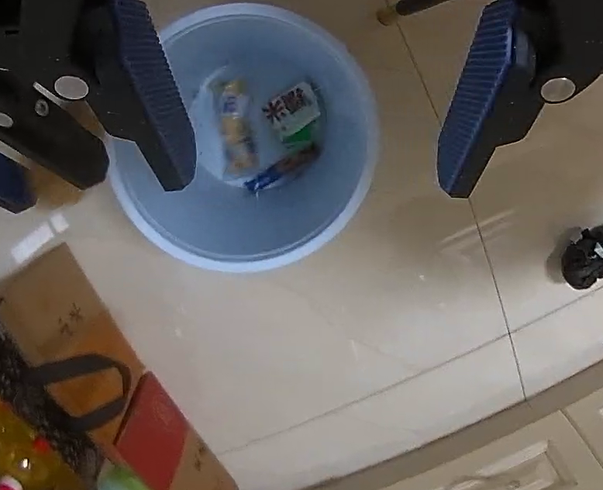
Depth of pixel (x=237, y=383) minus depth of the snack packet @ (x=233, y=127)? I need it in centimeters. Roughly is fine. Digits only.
18
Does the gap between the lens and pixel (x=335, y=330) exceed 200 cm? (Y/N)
N.
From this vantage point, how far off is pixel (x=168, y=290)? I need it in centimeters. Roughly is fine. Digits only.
81
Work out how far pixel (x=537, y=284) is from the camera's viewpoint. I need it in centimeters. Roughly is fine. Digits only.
83
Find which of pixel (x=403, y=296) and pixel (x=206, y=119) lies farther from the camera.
pixel (x=403, y=296)
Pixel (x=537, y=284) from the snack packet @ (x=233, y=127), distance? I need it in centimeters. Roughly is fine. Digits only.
59
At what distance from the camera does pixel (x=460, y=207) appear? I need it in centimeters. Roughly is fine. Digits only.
79
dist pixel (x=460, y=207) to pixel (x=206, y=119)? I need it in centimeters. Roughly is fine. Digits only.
42
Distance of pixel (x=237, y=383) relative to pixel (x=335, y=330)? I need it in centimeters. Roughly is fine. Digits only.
21
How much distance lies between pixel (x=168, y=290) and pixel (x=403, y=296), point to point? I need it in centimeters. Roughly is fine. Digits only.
40
